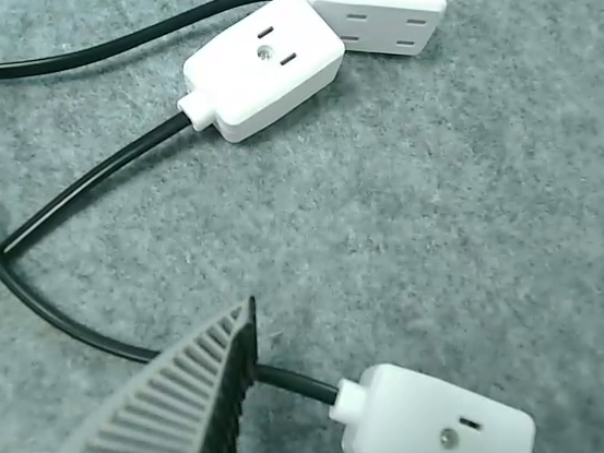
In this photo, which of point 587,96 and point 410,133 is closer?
point 410,133

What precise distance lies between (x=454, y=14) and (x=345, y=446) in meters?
0.176

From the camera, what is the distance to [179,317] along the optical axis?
0.498 ft

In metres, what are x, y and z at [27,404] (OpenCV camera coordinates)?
(-0.076, 0.049, 0.137)

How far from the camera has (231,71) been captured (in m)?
0.160

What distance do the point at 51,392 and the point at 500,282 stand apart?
14.9cm

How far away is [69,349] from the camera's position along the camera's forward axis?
143mm

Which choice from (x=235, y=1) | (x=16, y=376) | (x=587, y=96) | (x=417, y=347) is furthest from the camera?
(x=587, y=96)

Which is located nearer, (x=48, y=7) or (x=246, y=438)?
(x=246, y=438)

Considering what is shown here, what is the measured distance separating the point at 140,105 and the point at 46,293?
69mm

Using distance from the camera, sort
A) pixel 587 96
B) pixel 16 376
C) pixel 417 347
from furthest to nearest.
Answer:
pixel 587 96, pixel 417 347, pixel 16 376

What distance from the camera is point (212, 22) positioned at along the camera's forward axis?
7.35 inches

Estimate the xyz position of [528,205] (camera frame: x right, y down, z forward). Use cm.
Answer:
(8.7, -0.8, 18.8)

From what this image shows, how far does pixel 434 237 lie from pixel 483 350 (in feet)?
0.138

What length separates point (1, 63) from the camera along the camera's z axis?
0.519ft

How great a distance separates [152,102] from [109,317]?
0.074 meters

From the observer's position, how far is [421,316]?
0.547 ft

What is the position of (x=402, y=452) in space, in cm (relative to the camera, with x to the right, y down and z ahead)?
(2.7, 6.1, 13.3)

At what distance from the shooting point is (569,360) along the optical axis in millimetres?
173

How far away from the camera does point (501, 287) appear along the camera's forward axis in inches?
6.92

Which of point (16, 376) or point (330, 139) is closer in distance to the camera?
point (16, 376)

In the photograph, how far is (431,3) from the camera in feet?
0.563

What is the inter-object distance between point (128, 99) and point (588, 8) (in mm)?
209
